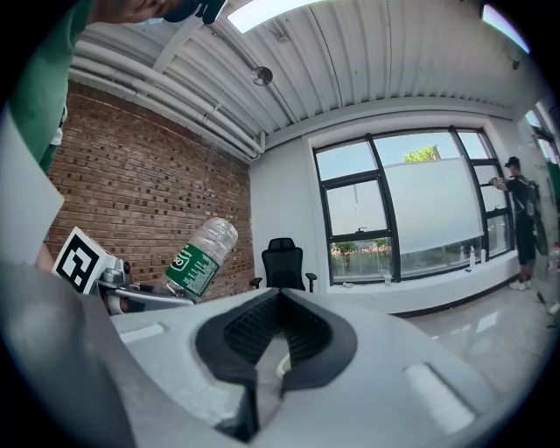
**distance from camera to the bottle located at column 200, row 255?**
0.16 metres

**Estimate depth: the surface at column 345, row 186.**
1.80 metres

**What's the distance from my viewpoint to the surface at column 269, row 142?**
1.99 metres

**Compute the depth of the surface at column 171, row 287 in camera coordinates.**
0.13 metres

